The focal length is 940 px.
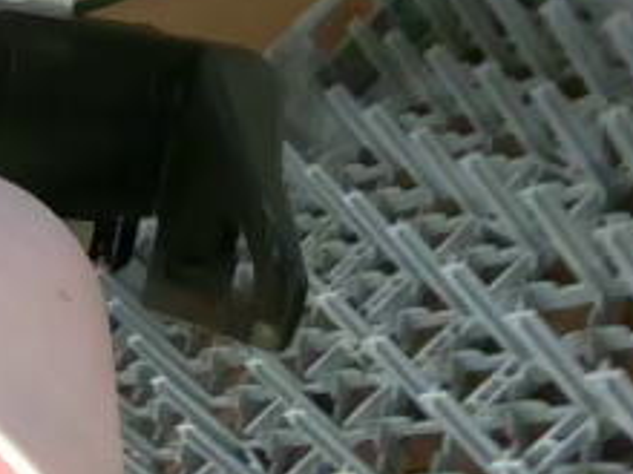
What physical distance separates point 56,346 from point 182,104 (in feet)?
0.468

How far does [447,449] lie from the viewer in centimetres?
51.5

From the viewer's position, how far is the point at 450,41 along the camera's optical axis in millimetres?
718

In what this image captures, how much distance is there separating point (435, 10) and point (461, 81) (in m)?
0.100

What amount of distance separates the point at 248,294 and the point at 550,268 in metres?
0.411

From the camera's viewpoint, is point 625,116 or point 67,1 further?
point 625,116

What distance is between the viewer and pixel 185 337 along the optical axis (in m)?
0.701

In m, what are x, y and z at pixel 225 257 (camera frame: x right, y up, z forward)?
(-0.020, -0.004, 0.203)

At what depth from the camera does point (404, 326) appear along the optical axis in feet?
1.931

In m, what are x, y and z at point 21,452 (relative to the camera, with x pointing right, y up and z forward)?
(-0.022, -0.016, 0.067)

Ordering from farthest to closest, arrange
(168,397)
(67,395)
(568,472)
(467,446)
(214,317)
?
(168,397) → (467,446) → (568,472) → (214,317) → (67,395)

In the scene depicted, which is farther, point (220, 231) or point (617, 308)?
point (617, 308)

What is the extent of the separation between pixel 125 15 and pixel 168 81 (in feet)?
2.188

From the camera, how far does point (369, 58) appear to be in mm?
749

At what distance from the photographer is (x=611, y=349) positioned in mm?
508

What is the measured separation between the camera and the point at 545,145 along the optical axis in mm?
613

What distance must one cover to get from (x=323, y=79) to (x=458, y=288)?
0.271m

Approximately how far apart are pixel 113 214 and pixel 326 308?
1.242ft

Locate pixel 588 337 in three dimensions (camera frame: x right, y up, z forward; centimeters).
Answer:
(13.1, -5.0, 50.3)

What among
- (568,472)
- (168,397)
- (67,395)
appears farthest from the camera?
(168,397)

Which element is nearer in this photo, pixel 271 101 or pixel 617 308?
pixel 271 101

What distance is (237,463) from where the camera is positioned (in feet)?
1.907

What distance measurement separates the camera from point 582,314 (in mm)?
538
